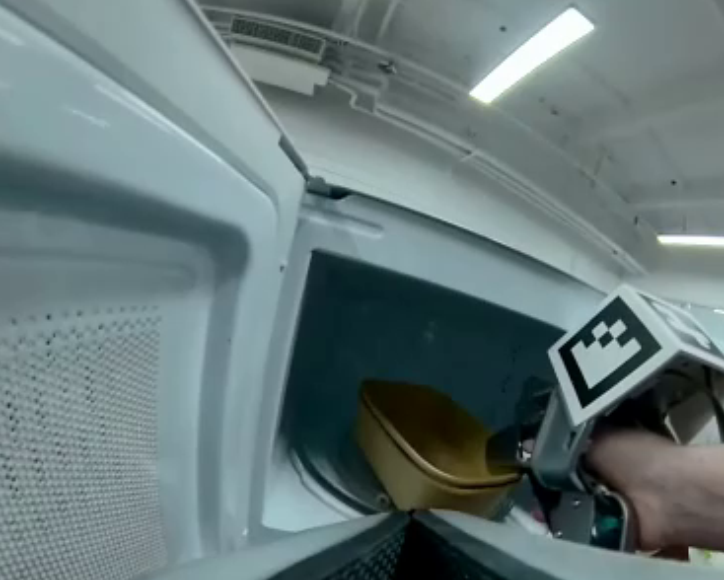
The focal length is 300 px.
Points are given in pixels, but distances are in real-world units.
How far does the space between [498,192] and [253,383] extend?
4171 millimetres

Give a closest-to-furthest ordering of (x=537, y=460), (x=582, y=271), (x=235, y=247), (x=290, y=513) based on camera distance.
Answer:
(x=235, y=247) → (x=537, y=460) → (x=290, y=513) → (x=582, y=271)

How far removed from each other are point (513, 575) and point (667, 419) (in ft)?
0.58

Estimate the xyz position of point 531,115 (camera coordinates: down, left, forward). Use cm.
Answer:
(-223.0, -191.3, 316.3)

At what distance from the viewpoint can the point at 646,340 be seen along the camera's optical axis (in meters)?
0.10

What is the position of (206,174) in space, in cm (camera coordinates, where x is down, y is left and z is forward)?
(-3.1, 4.0, 7.6)

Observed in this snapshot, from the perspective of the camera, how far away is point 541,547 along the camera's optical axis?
51 millimetres

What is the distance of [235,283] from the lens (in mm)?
108

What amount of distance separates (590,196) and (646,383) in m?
4.65

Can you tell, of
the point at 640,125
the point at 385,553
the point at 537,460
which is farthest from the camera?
the point at 640,125

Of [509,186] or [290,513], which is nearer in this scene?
[290,513]

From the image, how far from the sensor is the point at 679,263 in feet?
10.79

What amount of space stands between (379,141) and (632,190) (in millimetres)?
3664

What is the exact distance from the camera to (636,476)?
9.5cm

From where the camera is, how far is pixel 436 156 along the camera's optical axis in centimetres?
353.6

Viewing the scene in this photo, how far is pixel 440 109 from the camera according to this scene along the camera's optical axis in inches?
126.02

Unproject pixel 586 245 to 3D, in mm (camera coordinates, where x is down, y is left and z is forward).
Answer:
(-849, -3331, 3832)

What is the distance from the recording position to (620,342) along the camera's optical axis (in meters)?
0.12

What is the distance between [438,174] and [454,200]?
36.1 centimetres

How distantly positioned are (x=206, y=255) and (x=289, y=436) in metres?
0.24

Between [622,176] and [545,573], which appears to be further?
[622,176]

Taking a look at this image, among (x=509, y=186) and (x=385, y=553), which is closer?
(x=385, y=553)

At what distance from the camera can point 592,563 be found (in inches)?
1.53
